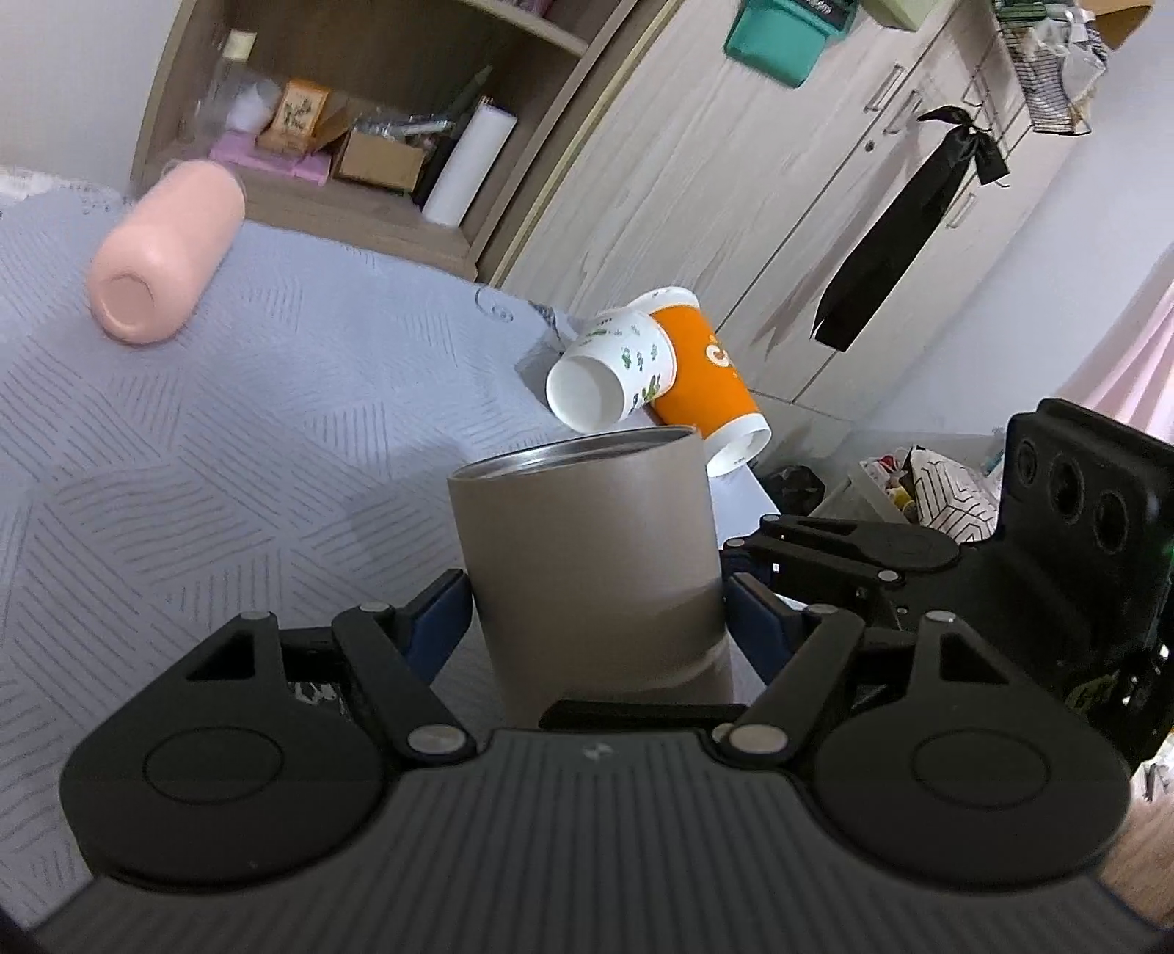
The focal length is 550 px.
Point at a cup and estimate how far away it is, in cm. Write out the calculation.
Pixel: (621, 362)
Edges: (582, 335), (635, 409)
Apparent size = √((635 − 582)² + (409 − 335)²) = 91 px
Real size ≈ 5.7 cm
Depth = focal length × real size / apparent size = 550 × 5.7 / 91 = 34.5 cm
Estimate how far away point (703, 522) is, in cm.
12.8
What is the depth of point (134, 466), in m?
0.150
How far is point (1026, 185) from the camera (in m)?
0.862
